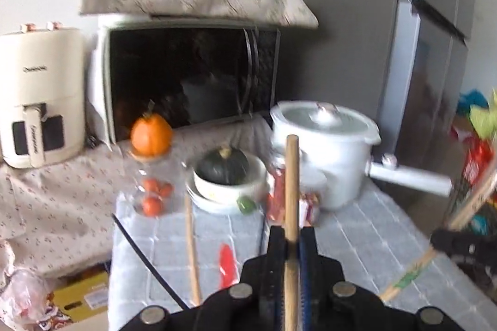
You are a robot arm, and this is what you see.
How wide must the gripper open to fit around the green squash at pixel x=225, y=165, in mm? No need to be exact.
I'd say 100mm.
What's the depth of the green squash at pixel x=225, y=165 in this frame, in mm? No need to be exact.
The depth is 544mm.
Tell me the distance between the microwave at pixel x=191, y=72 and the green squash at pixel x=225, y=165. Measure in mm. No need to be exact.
The distance is about 232mm.
